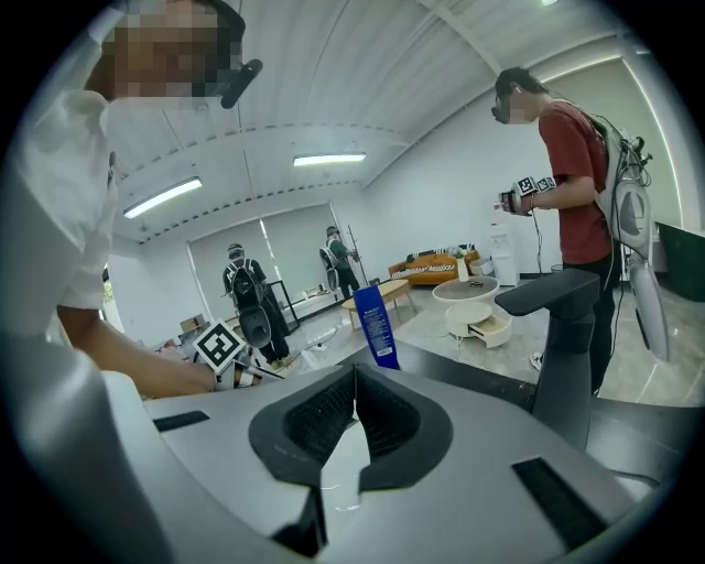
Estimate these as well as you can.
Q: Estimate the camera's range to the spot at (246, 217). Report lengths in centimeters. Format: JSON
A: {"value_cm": 310.5}
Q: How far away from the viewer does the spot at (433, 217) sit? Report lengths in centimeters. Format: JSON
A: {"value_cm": 291.3}
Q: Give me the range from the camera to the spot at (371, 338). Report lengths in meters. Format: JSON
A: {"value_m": 0.317}
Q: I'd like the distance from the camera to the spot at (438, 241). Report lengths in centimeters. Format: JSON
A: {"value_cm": 300.1}
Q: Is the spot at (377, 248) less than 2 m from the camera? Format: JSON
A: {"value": false}
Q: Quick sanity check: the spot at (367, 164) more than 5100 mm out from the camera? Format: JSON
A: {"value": false}
